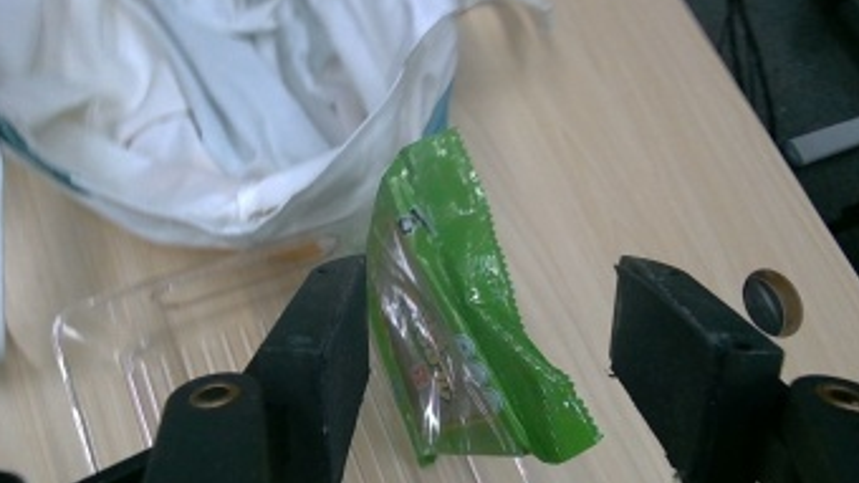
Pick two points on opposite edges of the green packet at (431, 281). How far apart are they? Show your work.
Physical size ≈ 10.1 cm
Endpoints: (384, 180), (512, 453)
Apparent size = √((512 - 384)² + (453 - 180)²) = 302 px
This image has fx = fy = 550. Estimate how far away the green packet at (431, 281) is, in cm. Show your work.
Depth = focal length × physical size / apparent size = 550 × 10.1 / 302 = 18.4 cm
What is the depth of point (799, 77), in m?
1.420
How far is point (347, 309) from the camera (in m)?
0.085
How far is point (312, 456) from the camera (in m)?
0.074
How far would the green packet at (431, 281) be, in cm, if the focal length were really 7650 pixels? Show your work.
Depth = focal length × physical size / apparent size = 7650 × 10.1 / 302 = 255.8 cm
